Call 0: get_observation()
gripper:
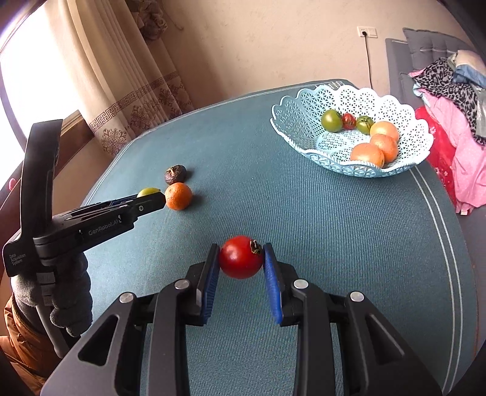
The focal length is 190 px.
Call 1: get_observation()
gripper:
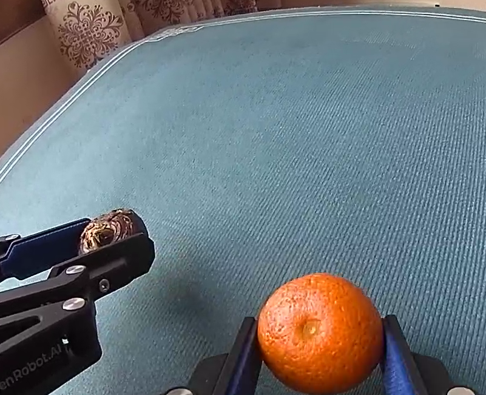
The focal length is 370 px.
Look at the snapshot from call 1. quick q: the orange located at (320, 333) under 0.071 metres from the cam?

no

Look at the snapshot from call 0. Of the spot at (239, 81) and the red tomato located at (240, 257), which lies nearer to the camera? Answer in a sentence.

In the comparison between the spot at (239, 81) and the red tomato located at (240, 257), the closer to the camera is the red tomato located at (240, 257).

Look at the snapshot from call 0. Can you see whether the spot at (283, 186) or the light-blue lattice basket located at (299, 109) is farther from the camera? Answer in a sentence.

Between the spot at (283, 186) and the light-blue lattice basket located at (299, 109), the object deeper in the scene is the light-blue lattice basket located at (299, 109).

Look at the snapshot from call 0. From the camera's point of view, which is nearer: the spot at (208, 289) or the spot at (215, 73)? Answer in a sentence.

Depth-wise, of the spot at (208, 289) and the spot at (215, 73), the nearer is the spot at (208, 289).

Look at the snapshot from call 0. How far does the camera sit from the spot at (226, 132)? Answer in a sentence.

The camera sees the spot at (226, 132) at a depth of 0.364 metres.

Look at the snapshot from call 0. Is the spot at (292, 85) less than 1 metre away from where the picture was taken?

yes

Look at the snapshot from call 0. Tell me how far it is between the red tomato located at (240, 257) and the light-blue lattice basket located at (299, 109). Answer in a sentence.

The distance separating the red tomato located at (240, 257) and the light-blue lattice basket located at (299, 109) is roughly 0.244 metres.

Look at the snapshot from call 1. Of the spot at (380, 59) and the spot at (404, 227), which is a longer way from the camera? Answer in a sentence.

For the spot at (380, 59) versus the spot at (404, 227), the deeper object is the spot at (380, 59).

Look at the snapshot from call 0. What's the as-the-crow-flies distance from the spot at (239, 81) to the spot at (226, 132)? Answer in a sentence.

distance from the spot at (239, 81) to the spot at (226, 132) is roughly 1.159 metres

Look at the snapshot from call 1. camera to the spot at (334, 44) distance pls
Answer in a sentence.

Along the camera's viewing axis, the spot at (334, 44) is 0.344 metres out.

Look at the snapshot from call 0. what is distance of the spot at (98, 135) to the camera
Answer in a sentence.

The z-distance from the camera to the spot at (98, 135) is 0.603 metres.

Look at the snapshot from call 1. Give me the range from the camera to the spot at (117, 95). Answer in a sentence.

The spot at (117, 95) appears at a camera distance of 0.396 metres.

